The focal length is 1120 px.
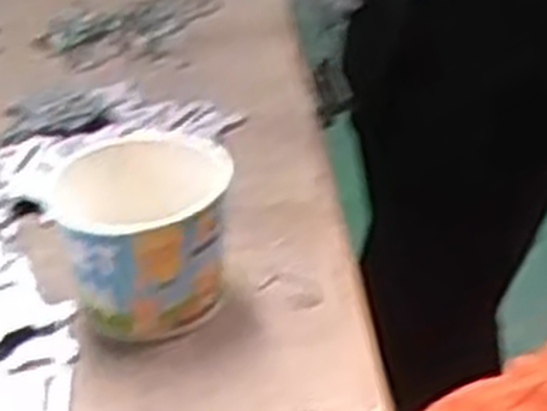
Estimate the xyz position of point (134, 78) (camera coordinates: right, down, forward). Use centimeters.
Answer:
(-10.4, -9.5, 83.5)

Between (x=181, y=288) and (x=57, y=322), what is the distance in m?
0.071

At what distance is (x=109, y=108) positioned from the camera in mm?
789

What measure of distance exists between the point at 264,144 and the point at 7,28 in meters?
0.312

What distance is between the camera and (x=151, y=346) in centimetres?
56.7

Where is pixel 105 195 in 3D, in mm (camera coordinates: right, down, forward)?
(-84, -5, 553)

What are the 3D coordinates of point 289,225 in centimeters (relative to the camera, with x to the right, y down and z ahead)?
(0.9, 1.2, 66.1)

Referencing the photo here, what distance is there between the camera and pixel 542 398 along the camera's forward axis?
307 mm

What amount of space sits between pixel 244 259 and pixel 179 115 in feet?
0.614

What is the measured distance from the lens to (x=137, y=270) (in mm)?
546

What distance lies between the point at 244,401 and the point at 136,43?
0.438 m

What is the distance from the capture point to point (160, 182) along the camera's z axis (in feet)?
1.834

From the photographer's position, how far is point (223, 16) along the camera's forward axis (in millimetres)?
947

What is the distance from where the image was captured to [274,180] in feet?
2.332

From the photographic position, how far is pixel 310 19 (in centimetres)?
91.2

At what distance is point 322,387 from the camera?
53.5 cm
